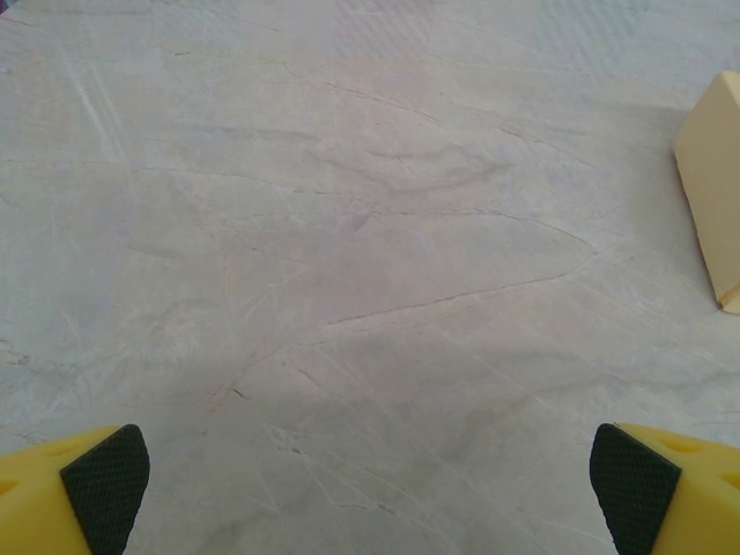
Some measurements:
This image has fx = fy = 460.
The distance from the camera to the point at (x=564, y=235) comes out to 19.9 centimeters.
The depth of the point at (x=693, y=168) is 21.1 centimeters.
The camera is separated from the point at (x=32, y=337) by 16.1 centimeters.
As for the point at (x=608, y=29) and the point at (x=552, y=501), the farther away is the point at (x=608, y=29).
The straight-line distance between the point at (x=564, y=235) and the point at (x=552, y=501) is 11.2 centimeters.
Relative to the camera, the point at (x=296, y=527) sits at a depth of 12.9 centimeters.
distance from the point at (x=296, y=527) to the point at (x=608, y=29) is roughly 36.4 centimeters
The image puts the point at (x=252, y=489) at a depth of 13.4 centimeters.
